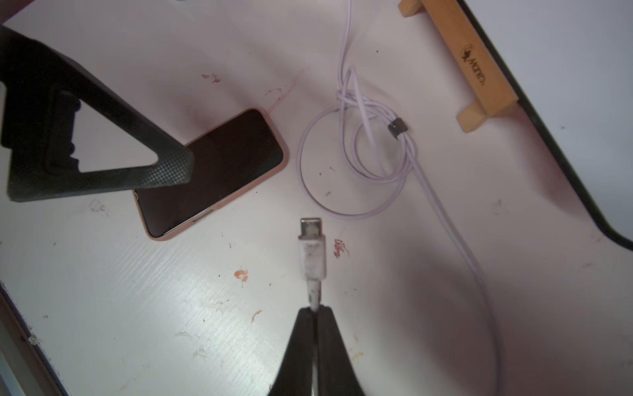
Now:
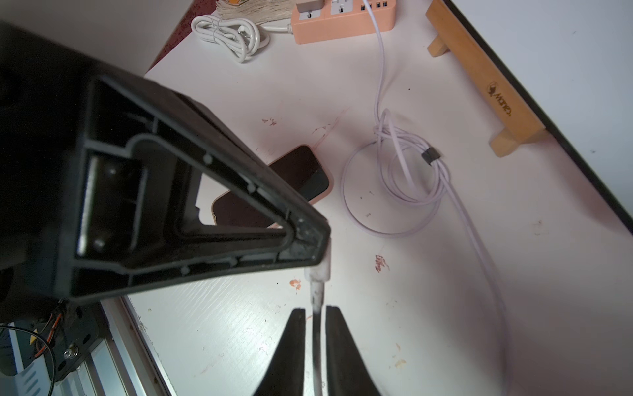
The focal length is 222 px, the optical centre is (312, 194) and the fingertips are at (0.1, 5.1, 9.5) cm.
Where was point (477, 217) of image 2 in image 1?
[442, 196]
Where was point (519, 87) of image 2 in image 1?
[494, 52]
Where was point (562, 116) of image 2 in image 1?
[536, 87]
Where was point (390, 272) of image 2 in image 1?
[350, 258]
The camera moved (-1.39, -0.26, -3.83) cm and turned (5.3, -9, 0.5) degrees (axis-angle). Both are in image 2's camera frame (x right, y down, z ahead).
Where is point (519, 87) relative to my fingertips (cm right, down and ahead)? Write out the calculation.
In image 1: (494, 52)
Lens distortion: small
Corrected for the turn = (494, 52) rotated by (-5.3, 9, -0.5) degrees = (546, 58)
Shift in y = 58 − 87 = -29 px
Pixels from centre = 58 − 194 = -136 px
Depth = (focal length × move down − pixels from centre × move ahead) / shift = (222 × (-0.26) − (-136) × (-3.83)) / (-29) = (-57.72 − 520.88) / (-29) = -578.6 / (-29) = 20.0 cm
Right of the camera ≈ 18.8 cm
Down from the camera ≈ -9.0 cm
From the fingertips = (right, down, depth) − fingertips = (18.8, -9.0, 20.0) − (0.1, 5.1, 9.5) = (18.7, -14.1, 10.5) cm
Would the fingertips close on that exact spot? no
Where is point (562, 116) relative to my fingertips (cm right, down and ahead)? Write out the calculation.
In image 1: (536, 87)
Lens distortion: small
Corrected for the turn = (536, 87) rotated by (-5.3, 9, -0.5) degrees = (606, 91)
Shift in x = 606 − 562 = 44 px
Pixels from centre = 606 − 312 = 294 px
Depth = (focal length × move right − pixels from centre × move ahead) / shift = (222 × (-1.39) − 294 × (-3.83)) / 44 = (-308.58 − (-1126.02)) / 44 = 817.44 / 44 = 18.6 cm
Right of the camera ≈ 21.1 cm
Down from the camera ≈ -6.1 cm
From the fingertips = (right, down, depth) − fingertips = (21.1, -6.1, 18.6) − (0.1, 5.1, 9.5) = (21.0, -11.2, 9.1) cm
Would the fingertips close on that exact spot? no
